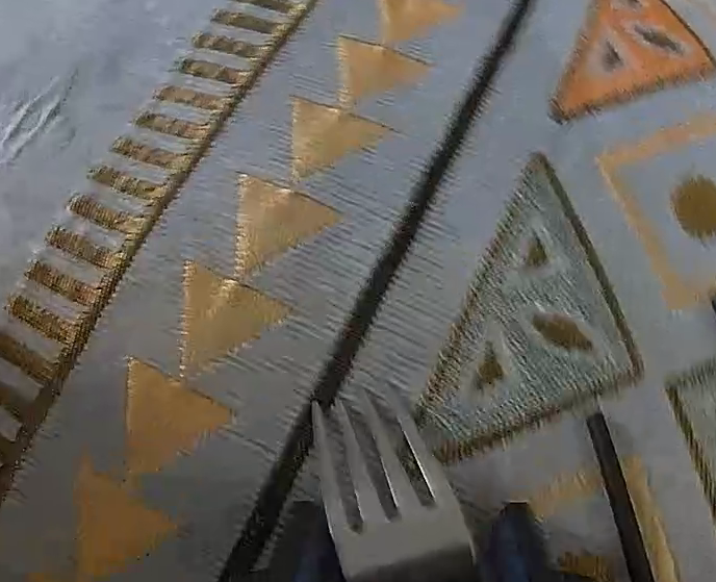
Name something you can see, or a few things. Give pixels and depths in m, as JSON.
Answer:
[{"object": "steel fork", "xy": [404, 540], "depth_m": 0.102}]

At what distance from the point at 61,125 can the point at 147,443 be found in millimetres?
103

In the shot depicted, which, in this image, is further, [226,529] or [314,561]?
[226,529]

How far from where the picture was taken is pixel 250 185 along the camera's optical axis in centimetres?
15.4

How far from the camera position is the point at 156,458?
12.7 cm

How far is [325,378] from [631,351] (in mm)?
65

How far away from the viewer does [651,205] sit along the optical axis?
0.143m

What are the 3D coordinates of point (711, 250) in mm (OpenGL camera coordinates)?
(83, 11, -136)

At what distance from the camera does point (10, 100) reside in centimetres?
18.2

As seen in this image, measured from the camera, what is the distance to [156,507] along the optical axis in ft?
0.400

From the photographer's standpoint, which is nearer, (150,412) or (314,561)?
(314,561)

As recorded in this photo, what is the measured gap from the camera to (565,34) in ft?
0.552

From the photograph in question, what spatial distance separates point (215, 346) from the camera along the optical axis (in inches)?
5.37

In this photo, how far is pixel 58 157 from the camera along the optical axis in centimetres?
16.7

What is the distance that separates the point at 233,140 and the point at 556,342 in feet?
0.309

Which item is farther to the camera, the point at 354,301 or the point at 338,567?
the point at 354,301

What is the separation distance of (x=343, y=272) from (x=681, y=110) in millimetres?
102

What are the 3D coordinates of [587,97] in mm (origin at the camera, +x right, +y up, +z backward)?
(60, 53, -158)
